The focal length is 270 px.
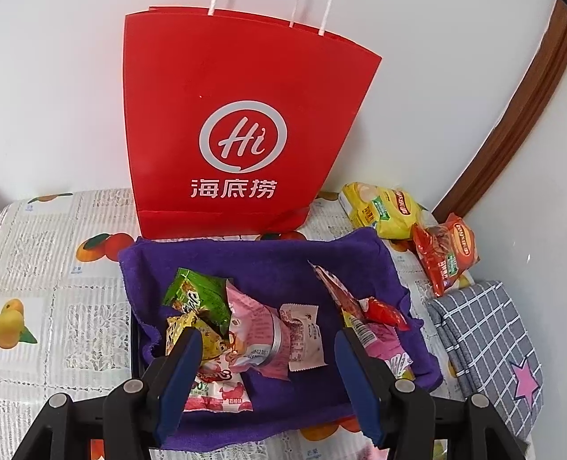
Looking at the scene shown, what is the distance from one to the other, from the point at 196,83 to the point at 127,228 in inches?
9.02

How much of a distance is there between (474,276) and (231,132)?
677 mm

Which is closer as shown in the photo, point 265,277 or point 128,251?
point 128,251

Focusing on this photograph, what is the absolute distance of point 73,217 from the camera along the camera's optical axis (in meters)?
0.31

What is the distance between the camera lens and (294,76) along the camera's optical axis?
21.3cm

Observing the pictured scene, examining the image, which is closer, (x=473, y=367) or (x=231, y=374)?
(x=231, y=374)

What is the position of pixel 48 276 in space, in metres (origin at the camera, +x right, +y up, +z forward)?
(-0.290, -0.047, 0.241)

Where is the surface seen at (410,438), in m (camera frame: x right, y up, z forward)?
(0.033, -0.051, 0.048)

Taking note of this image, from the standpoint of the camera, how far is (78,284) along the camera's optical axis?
0.25m

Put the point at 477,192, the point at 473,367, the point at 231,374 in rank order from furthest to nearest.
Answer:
the point at 477,192
the point at 473,367
the point at 231,374

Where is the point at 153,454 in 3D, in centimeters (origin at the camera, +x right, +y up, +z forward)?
(-11.5, -19.7, 16.1)

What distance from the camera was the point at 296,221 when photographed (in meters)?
0.38

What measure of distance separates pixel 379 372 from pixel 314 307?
22.7 cm

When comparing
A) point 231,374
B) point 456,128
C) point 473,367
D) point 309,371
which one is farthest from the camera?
point 456,128

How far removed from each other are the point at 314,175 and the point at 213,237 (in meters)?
0.15

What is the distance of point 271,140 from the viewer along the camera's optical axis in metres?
0.26

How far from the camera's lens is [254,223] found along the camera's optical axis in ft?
1.17

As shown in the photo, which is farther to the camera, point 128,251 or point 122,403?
point 128,251

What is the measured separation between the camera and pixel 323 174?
12.60 inches

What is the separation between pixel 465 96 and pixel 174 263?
0.57 meters

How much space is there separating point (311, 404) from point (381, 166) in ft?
1.43

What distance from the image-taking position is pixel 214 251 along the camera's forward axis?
305 millimetres

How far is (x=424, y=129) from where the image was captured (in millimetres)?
446
